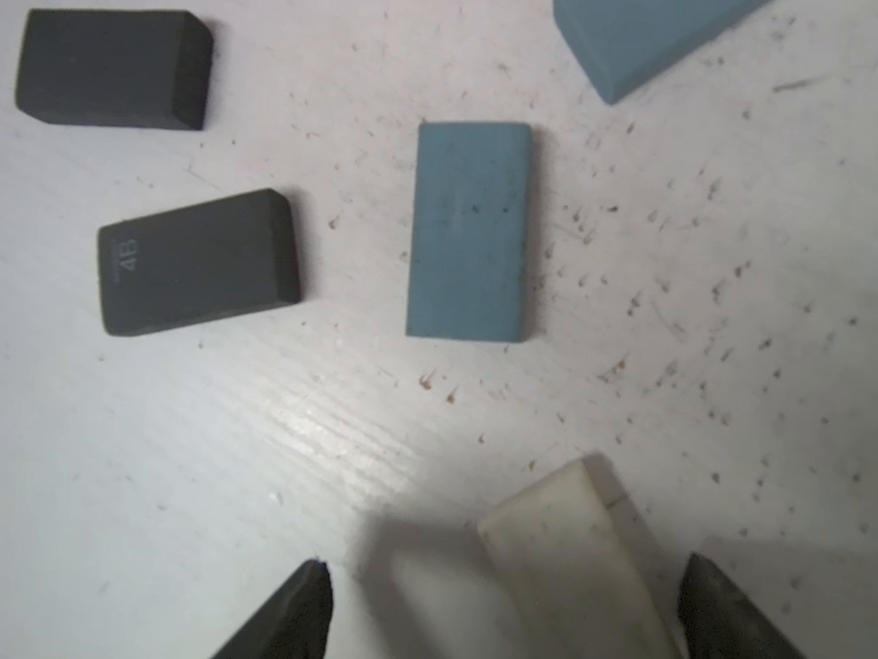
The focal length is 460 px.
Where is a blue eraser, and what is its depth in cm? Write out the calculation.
Location: (470, 229)
Edges: (412, 226), (528, 233)
Size in the image = √((528 - 412)² + (233 - 226)²) = 116 px
Physical size ≈ 2.5 cm
Distance from the camera = focal length · physical size / size in the image = 460 · 2.5 / 116 = 9.9 cm
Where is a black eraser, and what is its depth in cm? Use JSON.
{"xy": [197, 261], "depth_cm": 10.5}
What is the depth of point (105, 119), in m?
0.115
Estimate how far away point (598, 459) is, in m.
0.102
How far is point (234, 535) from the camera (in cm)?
11.0
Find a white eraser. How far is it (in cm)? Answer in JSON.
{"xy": [582, 589], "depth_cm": 9.5}
